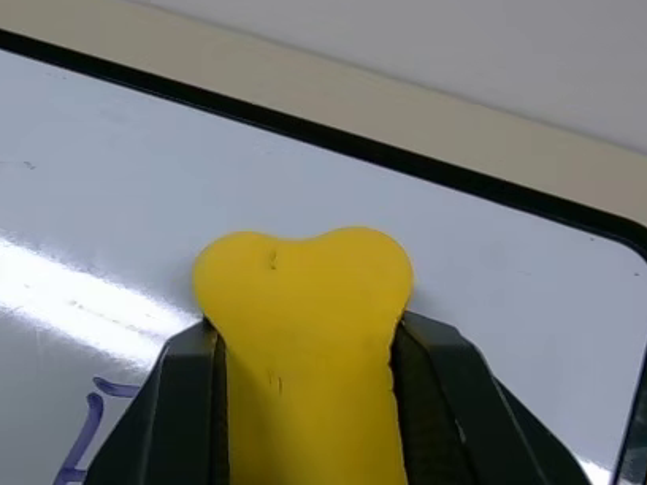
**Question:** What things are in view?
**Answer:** A whiteboard with some handwriting, a yellow object with a two-lobed end, dark gripper fingers and a wall.

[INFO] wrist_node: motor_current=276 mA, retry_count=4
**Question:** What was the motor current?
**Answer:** 276 mA

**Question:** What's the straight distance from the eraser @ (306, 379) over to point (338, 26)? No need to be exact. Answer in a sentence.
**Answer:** My estimate is 94 millimetres.

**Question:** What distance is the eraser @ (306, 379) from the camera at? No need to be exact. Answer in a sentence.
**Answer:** It's about 94 millimetres away.

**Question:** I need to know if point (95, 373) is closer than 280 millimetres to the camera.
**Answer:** yes

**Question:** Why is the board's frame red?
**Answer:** It isn't red; it's black.

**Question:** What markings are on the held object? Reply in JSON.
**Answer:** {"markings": "a few small dark marks", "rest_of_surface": "plain"}

